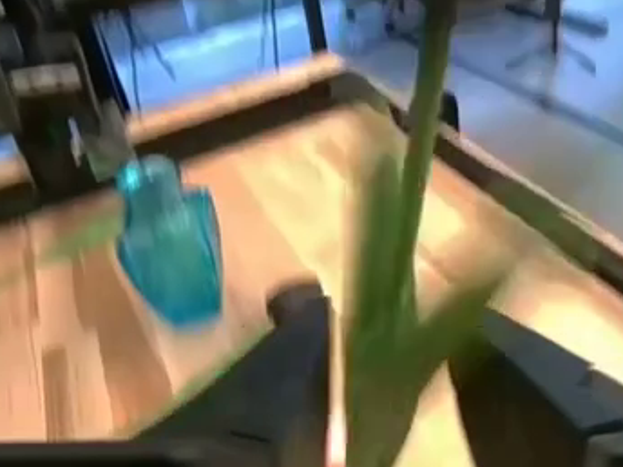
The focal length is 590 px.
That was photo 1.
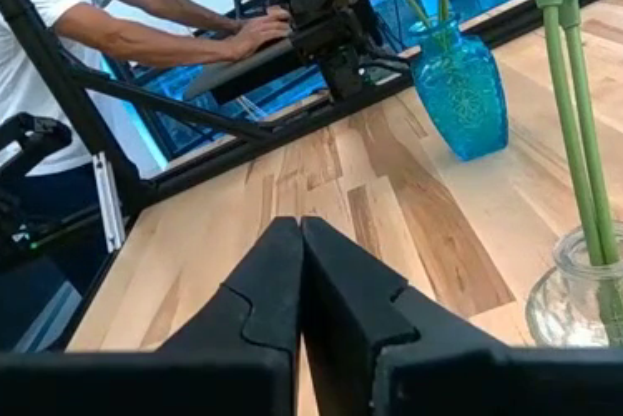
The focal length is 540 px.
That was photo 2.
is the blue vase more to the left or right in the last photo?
Right.

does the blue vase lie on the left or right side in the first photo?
Left.

